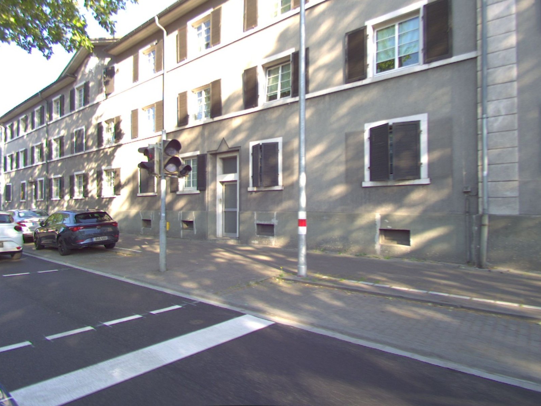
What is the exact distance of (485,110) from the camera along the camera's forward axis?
7.69 meters

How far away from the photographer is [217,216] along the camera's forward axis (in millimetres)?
13459

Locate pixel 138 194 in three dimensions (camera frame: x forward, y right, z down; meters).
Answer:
(16.52, -6.64, -0.44)

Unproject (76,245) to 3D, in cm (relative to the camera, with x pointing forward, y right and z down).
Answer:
(1012, -604, 129)

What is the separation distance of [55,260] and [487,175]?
11.7 meters

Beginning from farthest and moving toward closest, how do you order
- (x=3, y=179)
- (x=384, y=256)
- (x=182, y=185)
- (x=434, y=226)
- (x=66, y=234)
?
(x=3, y=179) → (x=182, y=185) → (x=66, y=234) → (x=384, y=256) → (x=434, y=226)

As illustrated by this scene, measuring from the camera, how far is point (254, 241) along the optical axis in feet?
39.1

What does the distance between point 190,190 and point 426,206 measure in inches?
366

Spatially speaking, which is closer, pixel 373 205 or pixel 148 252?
pixel 373 205

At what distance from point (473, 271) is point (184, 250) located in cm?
817

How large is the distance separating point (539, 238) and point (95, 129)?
20.7 metres

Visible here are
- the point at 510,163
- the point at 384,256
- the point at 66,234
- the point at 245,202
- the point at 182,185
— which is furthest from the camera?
the point at 182,185

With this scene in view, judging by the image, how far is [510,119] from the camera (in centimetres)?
758

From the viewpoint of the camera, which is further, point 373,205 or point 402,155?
point 373,205

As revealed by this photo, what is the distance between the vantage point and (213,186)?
1352cm

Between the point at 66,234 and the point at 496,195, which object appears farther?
the point at 66,234

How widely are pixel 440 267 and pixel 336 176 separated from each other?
366cm

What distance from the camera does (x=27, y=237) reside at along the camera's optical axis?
30.3 feet

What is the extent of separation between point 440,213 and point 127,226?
14.5 metres

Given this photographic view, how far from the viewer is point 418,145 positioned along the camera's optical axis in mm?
8729

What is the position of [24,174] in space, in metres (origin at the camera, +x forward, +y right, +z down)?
(27.54, -21.19, -2.43)

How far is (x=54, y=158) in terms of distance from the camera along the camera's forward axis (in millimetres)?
23728

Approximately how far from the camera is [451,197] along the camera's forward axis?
27.3 feet
